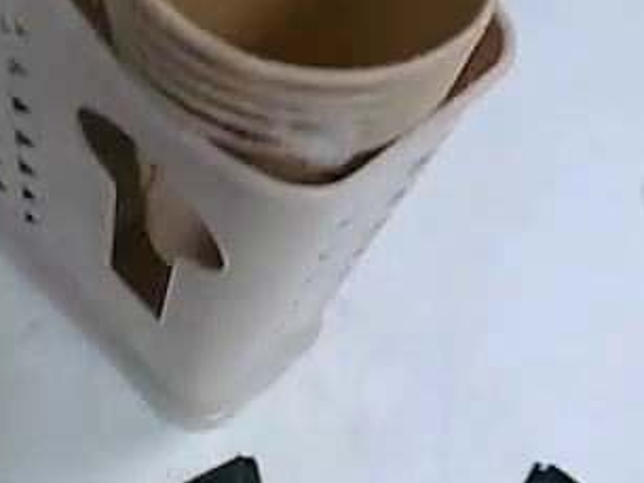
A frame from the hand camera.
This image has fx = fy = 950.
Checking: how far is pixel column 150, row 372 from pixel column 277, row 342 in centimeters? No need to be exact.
5 centimetres.

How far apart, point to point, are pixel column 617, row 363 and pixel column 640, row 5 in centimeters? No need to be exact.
19 centimetres.

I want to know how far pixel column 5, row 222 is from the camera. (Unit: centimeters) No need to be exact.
32 centimetres.

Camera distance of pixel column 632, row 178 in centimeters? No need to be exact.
41 centimetres.

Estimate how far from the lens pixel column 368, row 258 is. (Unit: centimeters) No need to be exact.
36 centimetres.

